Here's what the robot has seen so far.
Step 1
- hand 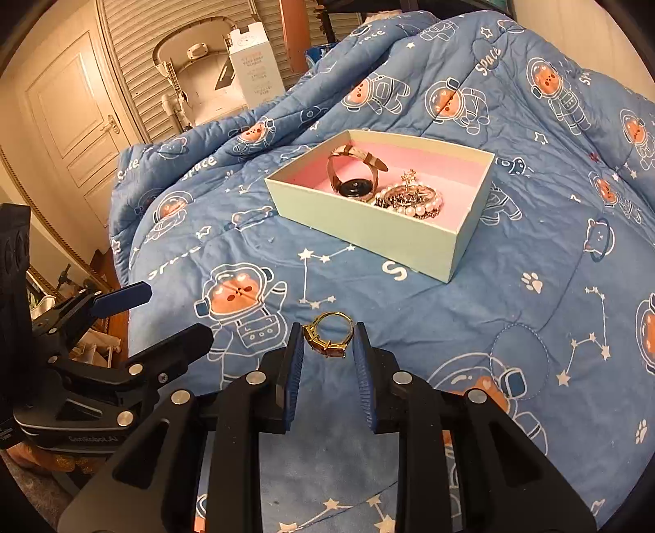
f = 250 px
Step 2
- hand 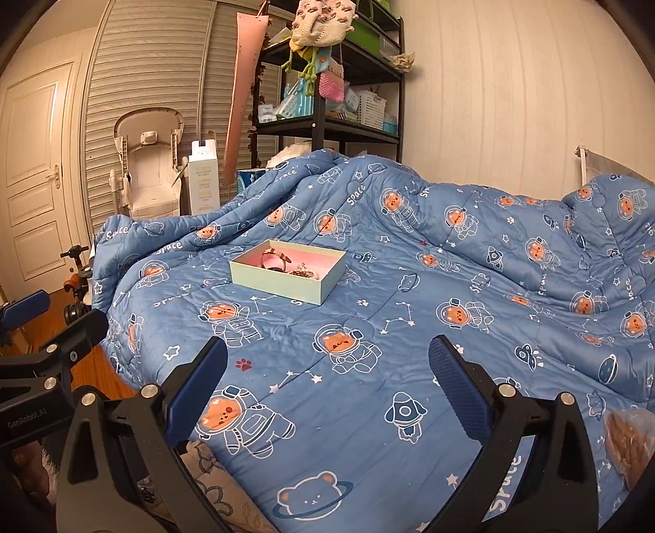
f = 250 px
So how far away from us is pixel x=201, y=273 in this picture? Around 50.6 cm.
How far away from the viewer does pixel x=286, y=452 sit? Looks like 18.8 cm.
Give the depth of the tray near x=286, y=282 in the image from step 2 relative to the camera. 44.5 cm or so.
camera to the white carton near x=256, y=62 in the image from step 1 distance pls Its depth is about 49.1 cm.
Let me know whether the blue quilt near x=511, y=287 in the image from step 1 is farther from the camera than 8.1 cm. yes
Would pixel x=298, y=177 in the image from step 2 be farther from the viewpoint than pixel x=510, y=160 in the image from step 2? no
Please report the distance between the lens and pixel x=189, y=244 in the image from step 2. I'd say 58.5 cm.
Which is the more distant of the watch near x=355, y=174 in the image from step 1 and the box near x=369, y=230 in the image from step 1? The watch, I'd say.
